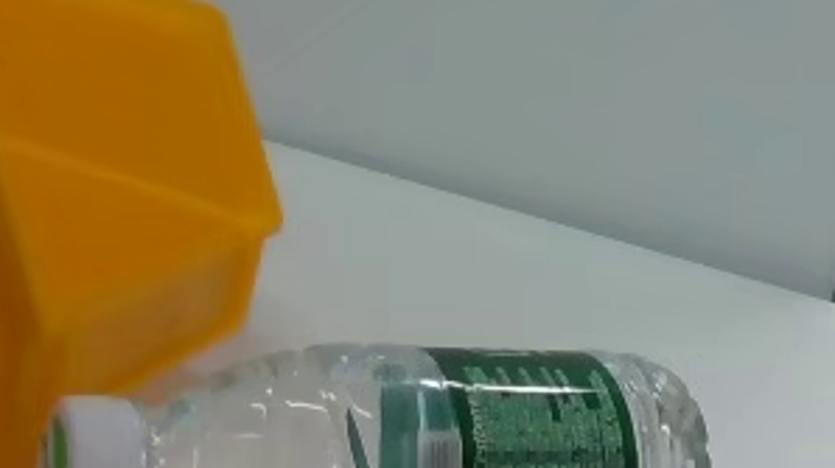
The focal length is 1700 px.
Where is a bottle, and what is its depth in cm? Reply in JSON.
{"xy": [326, 466], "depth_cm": 41.4}
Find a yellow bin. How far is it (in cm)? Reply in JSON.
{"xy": [37, 130], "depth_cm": 54.6}
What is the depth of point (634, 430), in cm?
45.1
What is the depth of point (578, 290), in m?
0.735
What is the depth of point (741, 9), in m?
0.810
